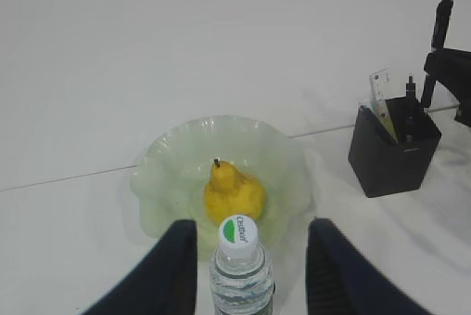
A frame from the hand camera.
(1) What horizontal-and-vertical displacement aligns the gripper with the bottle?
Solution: 5 millimeters to the left; 178 millimeters down.
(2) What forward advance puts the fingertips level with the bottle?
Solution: 207 millimeters.
